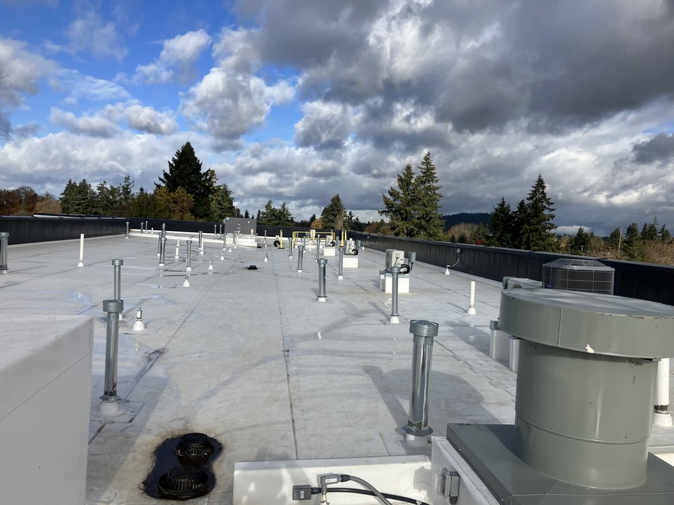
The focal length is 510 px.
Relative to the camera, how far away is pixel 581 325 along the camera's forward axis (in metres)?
2.63

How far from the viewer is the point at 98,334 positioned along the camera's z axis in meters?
8.20

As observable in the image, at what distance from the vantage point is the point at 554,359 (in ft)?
9.29

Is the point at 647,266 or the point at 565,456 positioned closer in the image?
the point at 565,456

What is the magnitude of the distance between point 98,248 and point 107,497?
26275 mm

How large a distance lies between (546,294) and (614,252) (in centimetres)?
2107

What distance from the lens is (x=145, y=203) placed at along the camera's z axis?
221 ft

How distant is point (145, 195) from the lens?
72.9 m

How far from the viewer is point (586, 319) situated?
103 inches

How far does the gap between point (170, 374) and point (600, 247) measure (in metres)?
20.2

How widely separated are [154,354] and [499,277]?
46.8 ft

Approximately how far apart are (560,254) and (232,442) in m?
12.8

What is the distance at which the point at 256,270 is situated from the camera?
20.6 meters

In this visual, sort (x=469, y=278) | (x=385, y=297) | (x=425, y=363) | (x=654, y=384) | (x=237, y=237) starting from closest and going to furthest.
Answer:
(x=654, y=384), (x=425, y=363), (x=385, y=297), (x=469, y=278), (x=237, y=237)

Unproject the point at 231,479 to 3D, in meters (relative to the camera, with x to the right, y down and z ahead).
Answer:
(-0.82, 1.77, 3.95)

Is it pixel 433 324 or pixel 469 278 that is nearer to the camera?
pixel 433 324

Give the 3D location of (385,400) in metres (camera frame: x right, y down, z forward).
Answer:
(0.55, 1.68, 5.74)

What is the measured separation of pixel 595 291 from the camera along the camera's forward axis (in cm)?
652

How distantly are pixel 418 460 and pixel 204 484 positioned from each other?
5.35ft

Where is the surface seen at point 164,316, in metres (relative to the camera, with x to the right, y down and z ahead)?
(-3.44, 1.28, 10.08)

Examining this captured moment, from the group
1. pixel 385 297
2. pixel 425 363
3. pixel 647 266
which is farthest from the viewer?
pixel 385 297

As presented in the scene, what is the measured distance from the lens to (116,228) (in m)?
42.4

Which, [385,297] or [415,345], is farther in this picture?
[385,297]
